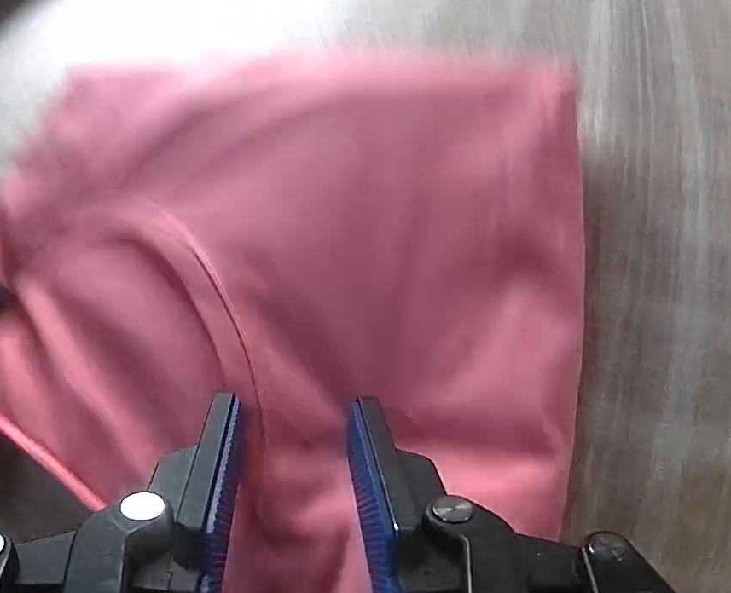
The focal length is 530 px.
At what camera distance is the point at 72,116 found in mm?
203

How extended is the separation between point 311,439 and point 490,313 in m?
0.055

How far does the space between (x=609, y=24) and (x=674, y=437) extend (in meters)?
0.198

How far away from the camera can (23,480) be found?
6.22 inches

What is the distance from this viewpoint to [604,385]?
12.7 cm

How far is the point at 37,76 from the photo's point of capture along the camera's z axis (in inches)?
11.74

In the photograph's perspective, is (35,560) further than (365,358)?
No

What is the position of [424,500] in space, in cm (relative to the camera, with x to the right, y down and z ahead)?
(1.1, 3.5, 8.4)

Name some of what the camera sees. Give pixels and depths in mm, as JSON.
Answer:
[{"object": "beige blanket", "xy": [709, 276], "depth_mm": 138}, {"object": "pink shirt", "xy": [324, 224], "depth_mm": 142}]

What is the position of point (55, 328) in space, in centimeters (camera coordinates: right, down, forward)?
(-10.5, 1.2, 15.7)

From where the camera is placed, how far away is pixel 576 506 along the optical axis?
113mm

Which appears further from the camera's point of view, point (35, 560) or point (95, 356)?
point (95, 356)

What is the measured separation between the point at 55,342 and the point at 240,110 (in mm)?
101

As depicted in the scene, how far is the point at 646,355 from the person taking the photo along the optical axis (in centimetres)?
12.9

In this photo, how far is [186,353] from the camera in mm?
139

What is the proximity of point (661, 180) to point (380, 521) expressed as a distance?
0.149m

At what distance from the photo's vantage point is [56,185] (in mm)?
185
